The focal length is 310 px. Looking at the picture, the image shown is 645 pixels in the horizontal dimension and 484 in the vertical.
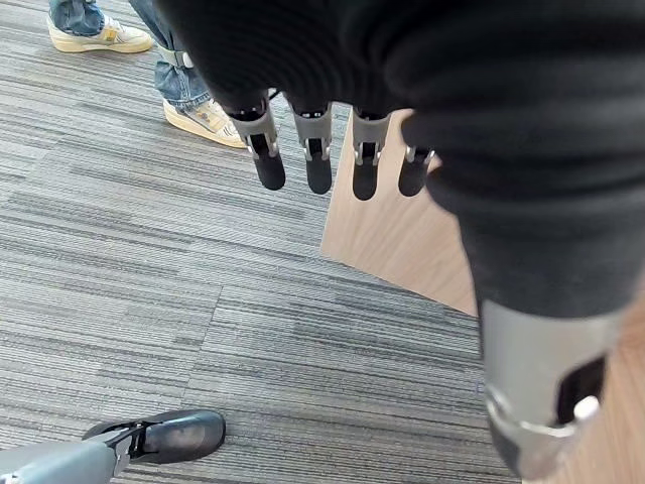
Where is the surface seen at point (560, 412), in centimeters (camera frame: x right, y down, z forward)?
(5.5, 3.6, 7.5)

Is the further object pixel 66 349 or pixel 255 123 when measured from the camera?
pixel 66 349

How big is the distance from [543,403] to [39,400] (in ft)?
2.031

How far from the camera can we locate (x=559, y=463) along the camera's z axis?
3.42 inches

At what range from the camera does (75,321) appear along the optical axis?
1.665 ft

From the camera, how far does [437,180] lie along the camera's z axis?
6.8 centimetres

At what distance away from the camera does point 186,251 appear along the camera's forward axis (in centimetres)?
60.2

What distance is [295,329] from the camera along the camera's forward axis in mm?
552

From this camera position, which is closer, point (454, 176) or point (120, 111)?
point (454, 176)

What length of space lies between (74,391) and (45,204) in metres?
0.376

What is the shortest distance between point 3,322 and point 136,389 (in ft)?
0.798

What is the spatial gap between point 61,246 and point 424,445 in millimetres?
703

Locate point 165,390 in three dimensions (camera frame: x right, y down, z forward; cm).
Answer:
(-24.8, 19.5, 47.8)

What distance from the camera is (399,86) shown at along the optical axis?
0.063m

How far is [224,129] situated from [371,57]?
78.4cm

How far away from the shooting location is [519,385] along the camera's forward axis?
75mm

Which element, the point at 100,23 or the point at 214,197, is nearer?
the point at 214,197

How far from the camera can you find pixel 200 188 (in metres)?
0.689

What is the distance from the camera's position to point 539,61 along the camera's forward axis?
0.141 ft

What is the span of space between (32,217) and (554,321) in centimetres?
80.2

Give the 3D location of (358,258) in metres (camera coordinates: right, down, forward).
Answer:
(0.049, -0.004, 0.554)

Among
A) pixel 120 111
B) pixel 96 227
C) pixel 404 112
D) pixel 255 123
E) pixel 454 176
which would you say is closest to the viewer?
pixel 454 176

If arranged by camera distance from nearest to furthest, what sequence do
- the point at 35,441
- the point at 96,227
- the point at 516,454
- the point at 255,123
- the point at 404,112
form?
the point at 516,454, the point at 255,123, the point at 404,112, the point at 35,441, the point at 96,227
